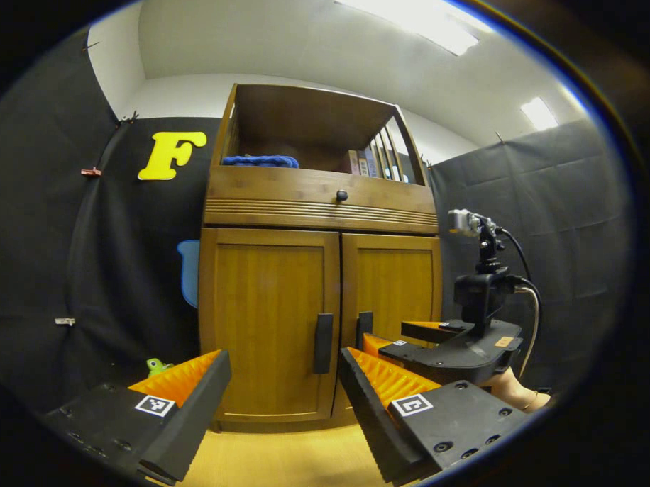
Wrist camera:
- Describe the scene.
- A brown wooden cabinet with two doors, a drawer and an open top shelf stands against a wall hung with black fabric. Black and orange gripper fingers reach in from the bottom, and another gripper with a small camera mounted on it is at the right. The shelf holds a blue cloth and a row of books, and a yellow letter hangs to the left.
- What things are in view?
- Wooden cabinet, books, blue cloth, yellow letter, grippers, black curtains
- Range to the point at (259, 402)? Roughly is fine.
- Approximately 408 millimeters
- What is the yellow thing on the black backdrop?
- A letter F
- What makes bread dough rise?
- Yeast
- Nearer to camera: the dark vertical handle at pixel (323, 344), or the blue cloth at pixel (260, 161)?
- The dark vertical handle
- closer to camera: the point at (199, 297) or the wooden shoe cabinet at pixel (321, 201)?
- The point at (199, 297)
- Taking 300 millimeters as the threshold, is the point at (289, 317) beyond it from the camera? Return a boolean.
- True
